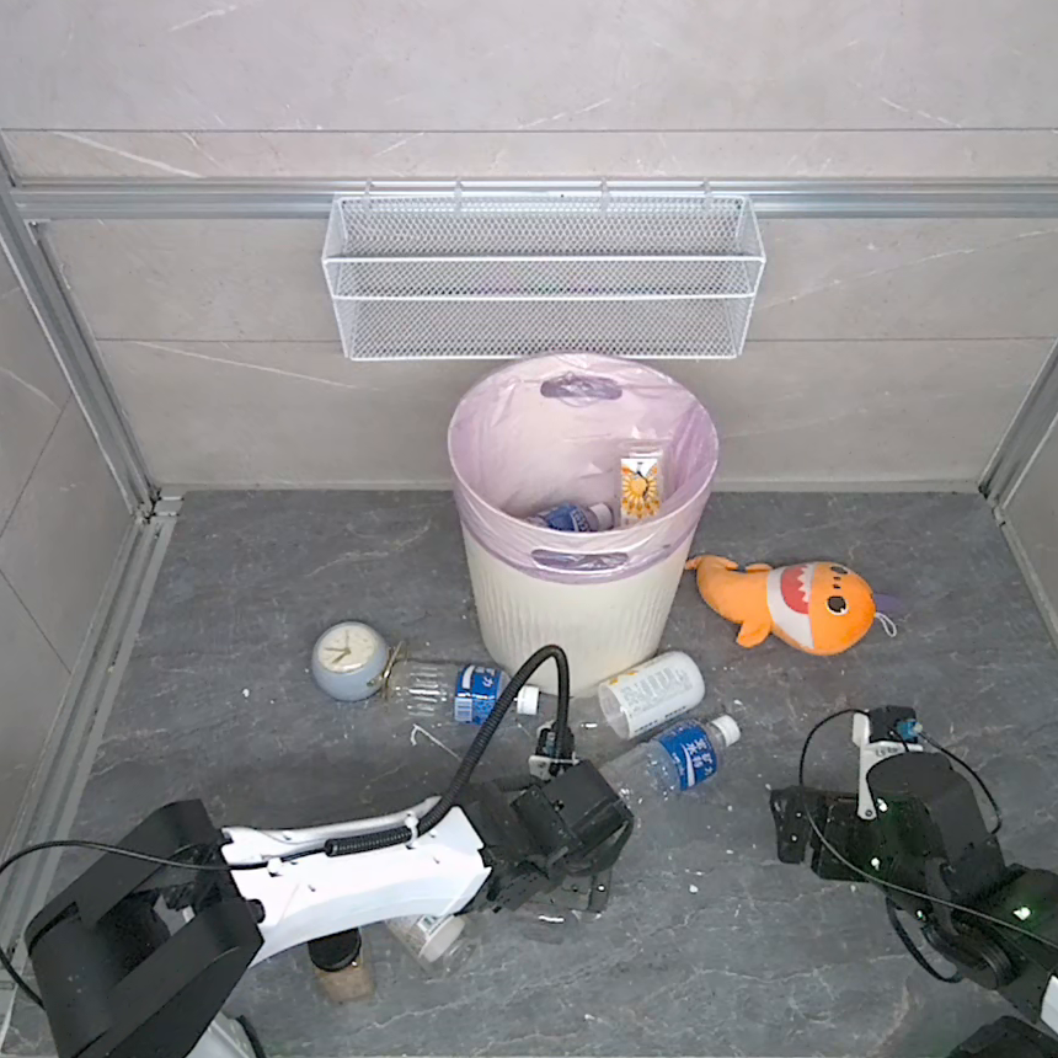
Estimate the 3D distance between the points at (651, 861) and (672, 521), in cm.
35.4
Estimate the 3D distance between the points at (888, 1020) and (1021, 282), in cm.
79.7
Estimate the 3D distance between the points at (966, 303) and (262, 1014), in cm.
105.8
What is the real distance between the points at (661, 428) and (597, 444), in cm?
8.6
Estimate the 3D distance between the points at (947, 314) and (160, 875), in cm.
101.1
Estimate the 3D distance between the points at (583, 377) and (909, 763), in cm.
51.0
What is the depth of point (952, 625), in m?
1.096
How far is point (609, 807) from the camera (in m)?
0.676
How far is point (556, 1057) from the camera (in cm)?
79.8
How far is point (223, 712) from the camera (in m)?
1.016
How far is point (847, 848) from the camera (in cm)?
73.7
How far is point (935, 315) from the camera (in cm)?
106.0
